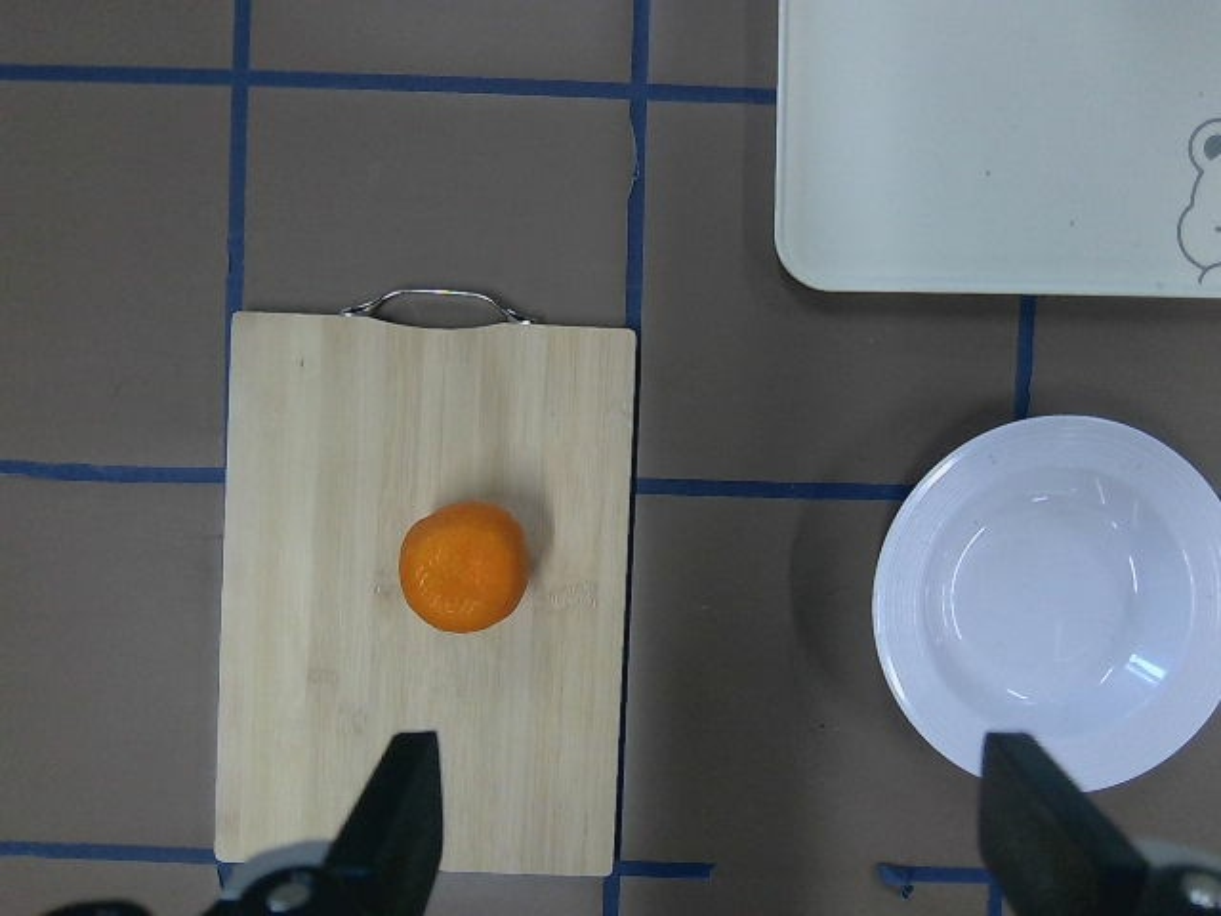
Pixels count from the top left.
the orange at pixel (464, 562) measured width: 67 mm
larger camera distance the plate at pixel (1050, 581) or the orange at pixel (464, 562): the plate
Distance (the orange at pixel (464, 562), the plate at pixel (1050, 581)): 356 mm
